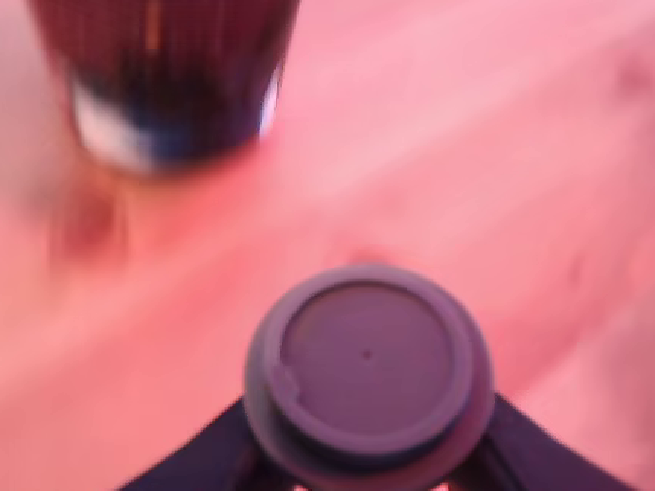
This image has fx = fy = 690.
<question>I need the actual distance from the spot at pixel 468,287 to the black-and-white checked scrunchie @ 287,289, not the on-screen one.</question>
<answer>not in this picture</answer>
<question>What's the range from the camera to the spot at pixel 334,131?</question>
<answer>24.2 cm</answer>
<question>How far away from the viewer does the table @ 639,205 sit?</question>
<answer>24.2 cm</answer>
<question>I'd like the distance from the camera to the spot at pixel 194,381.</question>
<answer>18.2 cm</answer>
